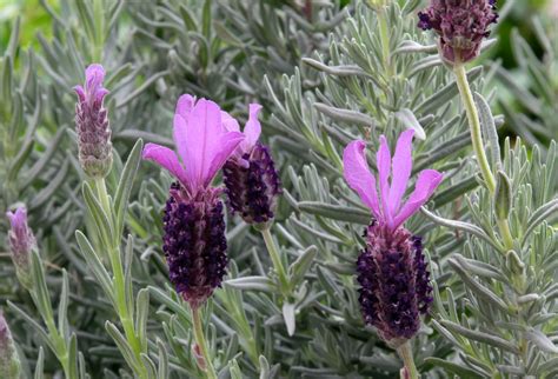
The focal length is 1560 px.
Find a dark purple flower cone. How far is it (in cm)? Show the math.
Location: (194, 243)
Edge pixels: (179, 185), (198, 306)
Span in pixels = √((198 − 179)² + (306 − 185)²) = 122 px
Real span ≈ 2.6 cm
Distance from the camera = focal length × real span ÷ span in pixels = 1560 × 2.6 ÷ 122 = 33.2 cm
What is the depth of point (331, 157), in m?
0.399
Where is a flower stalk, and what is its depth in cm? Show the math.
Location: (118, 277)
Edge pixels: (99, 178), (144, 373)
Span in pixels = √((144 − 99)² + (373 − 178)²) = 200 px
Real span ≈ 4.5 cm
Distance from the camera = focal length × real span ÷ span in pixels = 1560 × 4.5 ÷ 200 = 35.1 cm
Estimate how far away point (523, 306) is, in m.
0.339
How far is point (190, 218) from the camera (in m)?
0.334
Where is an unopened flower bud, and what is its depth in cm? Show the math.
Location: (93, 125)
Edge pixels: (91, 65), (95, 177)
Span in pixels = √((95 − 91)² + (177 − 65)²) = 112 px
Real span ≈ 2.4 cm
Distance from the camera = focal length × real span ÷ span in pixels = 1560 × 2.4 ÷ 112 = 33.4 cm
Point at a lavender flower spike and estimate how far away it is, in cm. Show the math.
Location: (392, 240)
Edge pixels: (383, 137), (397, 346)
Span in pixels = √((397 − 383)² + (346 − 137)²) = 209 px
Real span ≈ 4.4 cm
Distance from the camera = focal length × real span ÷ span in pixels = 1560 × 4.4 ÷ 209 = 32.8 cm
